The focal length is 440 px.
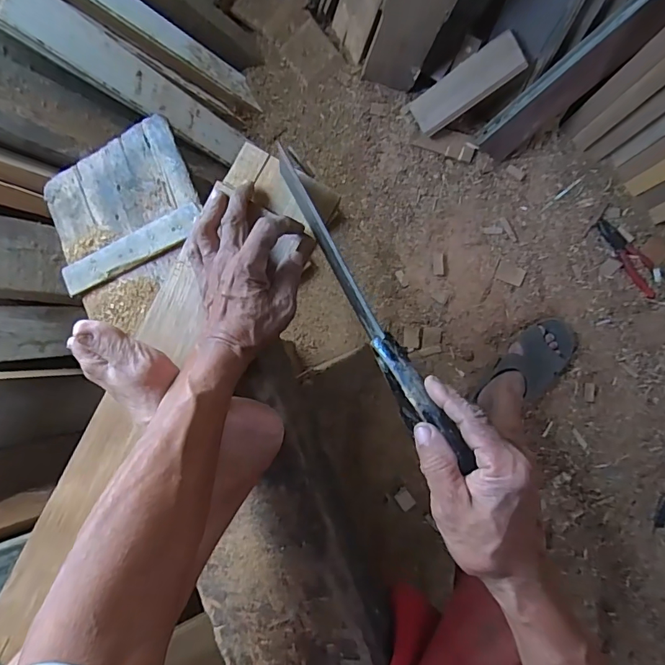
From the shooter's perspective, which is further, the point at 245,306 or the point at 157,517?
the point at 245,306

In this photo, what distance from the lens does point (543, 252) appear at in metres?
0.989

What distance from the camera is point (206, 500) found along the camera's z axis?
13.90 inches

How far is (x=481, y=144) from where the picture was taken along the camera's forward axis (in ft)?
3.121

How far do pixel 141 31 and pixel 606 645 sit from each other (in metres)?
1.613

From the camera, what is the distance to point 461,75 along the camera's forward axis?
89.3cm

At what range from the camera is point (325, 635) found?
1.582ft

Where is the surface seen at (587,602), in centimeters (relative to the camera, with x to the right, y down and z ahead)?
(58.6, 62.0, 102.1)

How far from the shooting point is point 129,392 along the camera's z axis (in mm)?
392

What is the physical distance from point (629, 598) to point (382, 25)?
133.5 centimetres

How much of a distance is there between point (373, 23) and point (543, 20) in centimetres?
31.5

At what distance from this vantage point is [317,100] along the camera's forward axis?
100.5cm

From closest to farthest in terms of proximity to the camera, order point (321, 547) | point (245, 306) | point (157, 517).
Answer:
point (157, 517)
point (245, 306)
point (321, 547)

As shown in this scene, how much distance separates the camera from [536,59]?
84.8cm

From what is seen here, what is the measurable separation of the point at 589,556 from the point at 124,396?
1100 millimetres

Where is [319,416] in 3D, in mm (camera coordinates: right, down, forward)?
(-17, 113, 595)

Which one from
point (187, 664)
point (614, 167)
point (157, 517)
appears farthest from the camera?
point (614, 167)

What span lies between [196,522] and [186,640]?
1.948 ft

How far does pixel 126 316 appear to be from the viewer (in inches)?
20.47

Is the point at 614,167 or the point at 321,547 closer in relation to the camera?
the point at 321,547

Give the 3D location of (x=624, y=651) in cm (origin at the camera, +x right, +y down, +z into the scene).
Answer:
(65.9, 72.1, 100.1)

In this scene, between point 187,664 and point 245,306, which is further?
point 187,664

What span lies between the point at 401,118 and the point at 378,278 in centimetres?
35.5
